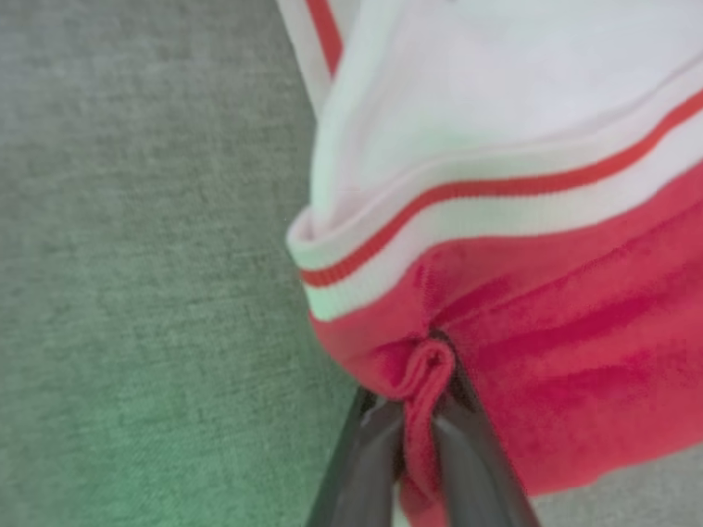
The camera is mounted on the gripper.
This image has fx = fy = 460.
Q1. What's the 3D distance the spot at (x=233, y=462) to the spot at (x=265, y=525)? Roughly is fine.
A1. 2 cm

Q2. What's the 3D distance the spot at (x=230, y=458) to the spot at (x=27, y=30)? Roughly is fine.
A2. 9 cm

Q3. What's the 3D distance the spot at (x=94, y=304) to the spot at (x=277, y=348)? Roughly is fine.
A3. 4 cm

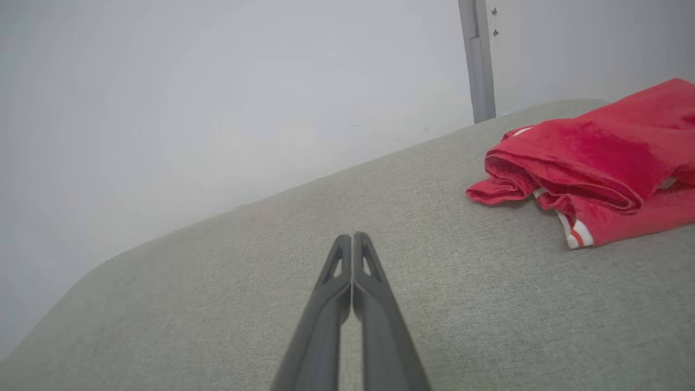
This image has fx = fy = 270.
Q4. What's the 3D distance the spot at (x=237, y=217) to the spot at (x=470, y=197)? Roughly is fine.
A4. 38 cm

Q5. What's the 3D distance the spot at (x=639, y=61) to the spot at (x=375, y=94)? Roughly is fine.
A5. 70 cm

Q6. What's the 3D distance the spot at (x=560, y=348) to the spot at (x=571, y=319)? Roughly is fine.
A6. 2 cm

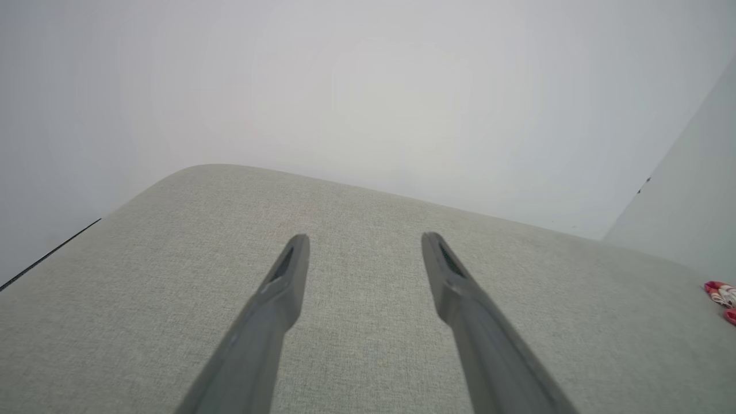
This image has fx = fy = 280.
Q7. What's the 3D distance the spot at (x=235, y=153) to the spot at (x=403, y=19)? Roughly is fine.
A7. 45 cm

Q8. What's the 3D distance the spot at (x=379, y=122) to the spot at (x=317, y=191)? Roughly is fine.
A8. 24 cm

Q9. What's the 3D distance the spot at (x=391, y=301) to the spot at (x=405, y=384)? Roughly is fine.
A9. 7 cm

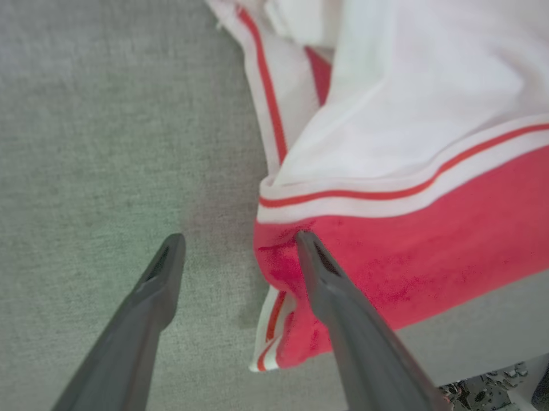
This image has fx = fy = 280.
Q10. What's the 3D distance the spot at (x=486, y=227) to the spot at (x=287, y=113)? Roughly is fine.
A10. 12 cm

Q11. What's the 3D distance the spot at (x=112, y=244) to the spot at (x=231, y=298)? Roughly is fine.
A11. 6 cm

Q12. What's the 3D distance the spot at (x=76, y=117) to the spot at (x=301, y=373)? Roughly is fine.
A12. 18 cm

